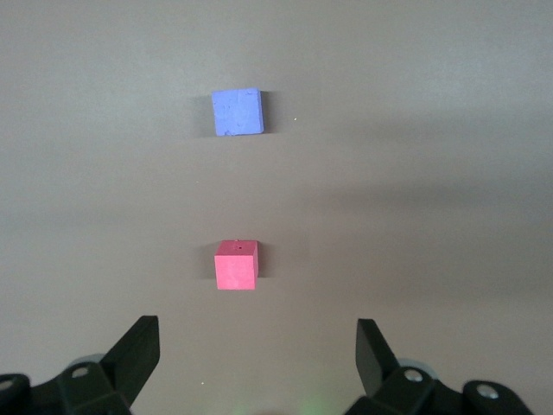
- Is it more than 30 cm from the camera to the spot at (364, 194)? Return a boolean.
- true
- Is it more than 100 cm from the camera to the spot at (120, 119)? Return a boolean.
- false
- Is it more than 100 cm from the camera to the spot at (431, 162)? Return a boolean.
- false
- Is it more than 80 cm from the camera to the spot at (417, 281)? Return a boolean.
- false
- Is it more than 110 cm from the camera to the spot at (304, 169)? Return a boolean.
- false
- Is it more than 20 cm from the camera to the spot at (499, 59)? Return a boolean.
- true
